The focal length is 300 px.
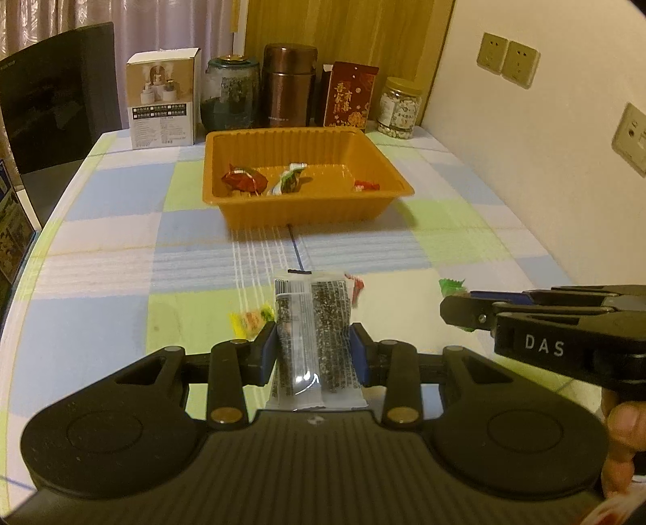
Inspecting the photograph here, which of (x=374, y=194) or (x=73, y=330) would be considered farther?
(x=374, y=194)

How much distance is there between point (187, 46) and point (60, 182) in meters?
0.864

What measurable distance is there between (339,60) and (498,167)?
435 millimetres

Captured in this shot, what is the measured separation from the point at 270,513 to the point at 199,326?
0.874 feet

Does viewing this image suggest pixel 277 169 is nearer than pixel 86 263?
No

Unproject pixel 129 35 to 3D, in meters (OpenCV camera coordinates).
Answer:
(-0.861, -1.017, 0.907)

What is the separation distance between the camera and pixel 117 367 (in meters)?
0.225

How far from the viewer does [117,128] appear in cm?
73.9

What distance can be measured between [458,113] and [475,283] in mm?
494

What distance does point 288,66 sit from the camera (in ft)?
1.648

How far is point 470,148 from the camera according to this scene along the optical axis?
62.4 cm

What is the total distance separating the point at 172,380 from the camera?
0.240 feet

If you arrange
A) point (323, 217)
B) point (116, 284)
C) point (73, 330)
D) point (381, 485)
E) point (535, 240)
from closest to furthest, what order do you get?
point (381, 485)
point (73, 330)
point (116, 284)
point (323, 217)
point (535, 240)

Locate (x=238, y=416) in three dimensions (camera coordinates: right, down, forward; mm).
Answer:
(-18, 37, 61)

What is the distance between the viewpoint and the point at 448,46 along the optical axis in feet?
1.947

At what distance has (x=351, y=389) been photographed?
137 millimetres

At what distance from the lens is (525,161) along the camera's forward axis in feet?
1.577

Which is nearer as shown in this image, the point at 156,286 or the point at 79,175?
the point at 156,286

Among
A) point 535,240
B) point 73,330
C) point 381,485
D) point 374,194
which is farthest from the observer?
point 535,240

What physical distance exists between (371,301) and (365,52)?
0.601m

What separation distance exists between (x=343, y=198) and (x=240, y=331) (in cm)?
19.3

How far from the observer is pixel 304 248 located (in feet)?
1.228

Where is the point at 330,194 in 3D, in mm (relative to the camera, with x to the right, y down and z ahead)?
(17, -73, 355)
